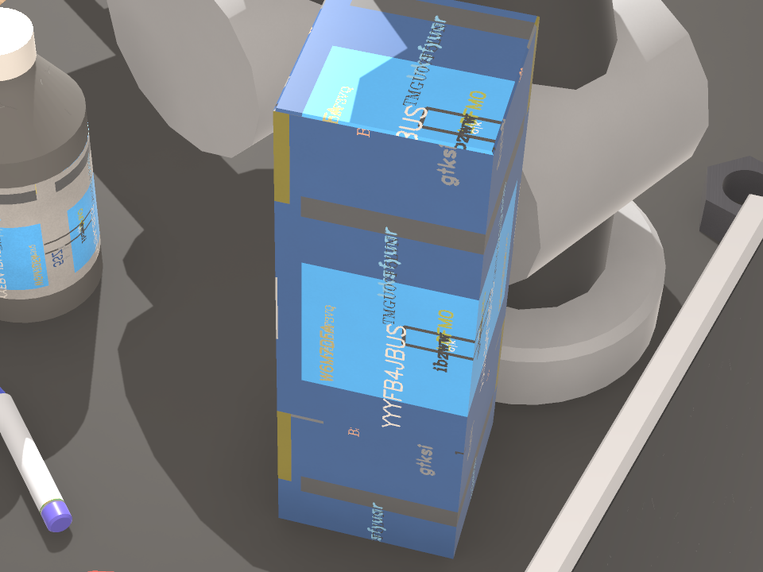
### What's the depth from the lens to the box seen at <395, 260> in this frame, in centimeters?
Approximately 63.9 cm

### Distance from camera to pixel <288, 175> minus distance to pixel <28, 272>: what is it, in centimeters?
Approximately -18.4 cm

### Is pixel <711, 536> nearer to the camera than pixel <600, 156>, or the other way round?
Pixel <711, 536>

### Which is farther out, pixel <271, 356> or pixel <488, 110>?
Pixel <271, 356>

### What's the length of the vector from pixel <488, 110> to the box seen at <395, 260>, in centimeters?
Approximately 6.4 cm

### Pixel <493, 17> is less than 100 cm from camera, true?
Yes

